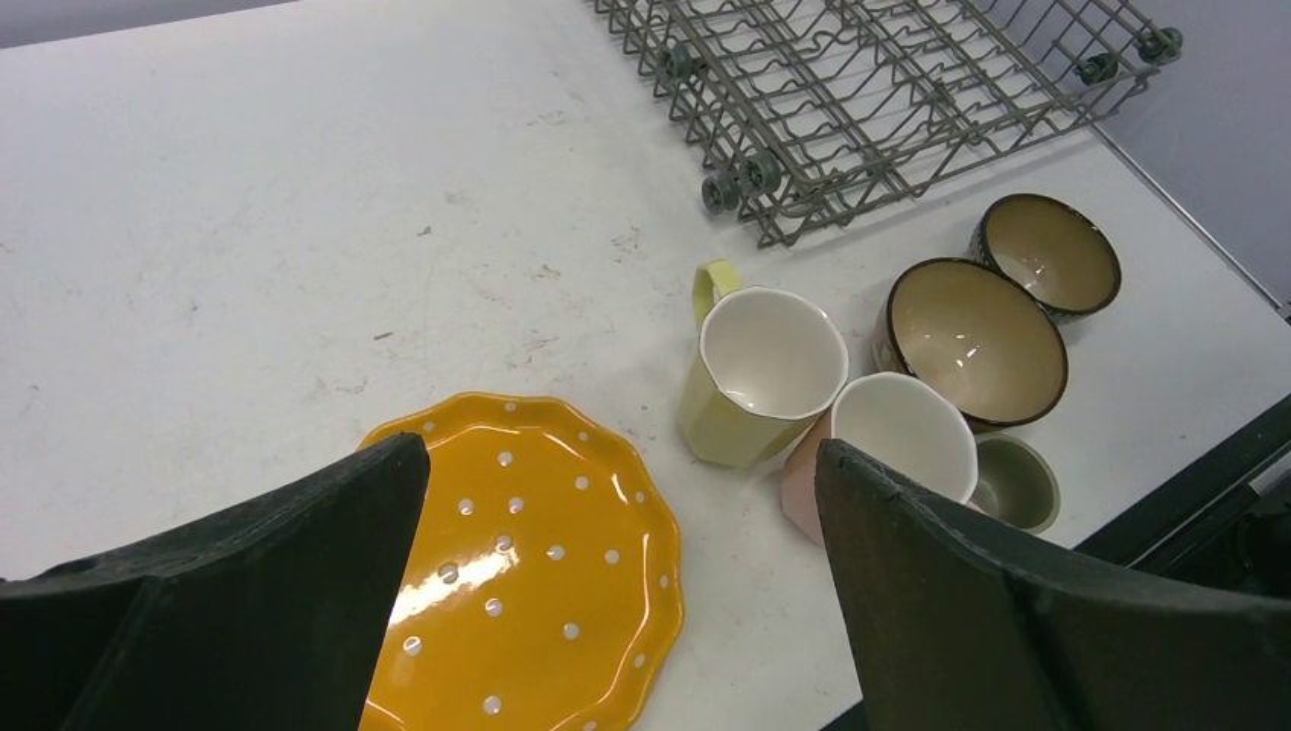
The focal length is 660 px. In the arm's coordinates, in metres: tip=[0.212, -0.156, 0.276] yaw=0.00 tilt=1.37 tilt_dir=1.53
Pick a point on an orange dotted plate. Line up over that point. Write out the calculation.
Orange dotted plate: pixel (535, 617)
Going straight down, the gripper lands at: (563, 599)
Error right in the picture: about -0.014 m
Error up in the picture: about -0.009 m
Picture right, in the arm's axes = (cos(yaw), sin(yaw)) = (cos(0.00), sin(0.00)) = (1.000, 0.000)
Picture up, in the arm's axes = (-sin(yaw), cos(yaw)) = (0.000, 1.000)
Move = error right * picture right + error up * picture up = -0.014 * (1.000, 0.000) + (-0.009) * (0.000, 1.000) = (-0.014, -0.009) m
Goal = tip + move = (0.212, -0.156) + (-0.014, -0.009) = (0.198, -0.165) m
Distance to move = sqrt((-0.014)^2 + (-0.009)^2) = 0.017 m
Lined up before the move (within 0.02 m)? 0.017 < 0.02, so yes
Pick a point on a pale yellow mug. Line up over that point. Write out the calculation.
Pale yellow mug: pixel (768, 369)
Going straight down, the gripper lands at: (563, 599)
Error right in the picture: about 0.109 m
Error up in the picture: about 0.127 m
Picture right, in the arm's axes = (cos(yaw), sin(yaw)) = (cos(0.00), sin(0.00)) = (1.000, 0.000)
Picture up, in the arm's axes = (-sin(yaw), cos(yaw)) = (0.000, 1.000)
Move = error right * picture right + error up * picture up = 0.109 * (1.000, 0.000) + 0.127 * (0.000, 1.000) = (0.109, 0.127) m
Goal = tip + move = (0.212, -0.156) + (0.109, 0.127) = (0.321, -0.029) m
Distance to move = sqrt(0.109^2 + 0.127^2) = 0.167 m
Lined up before the move (within 0.02 m)? 0.167 >= 0.02, so no
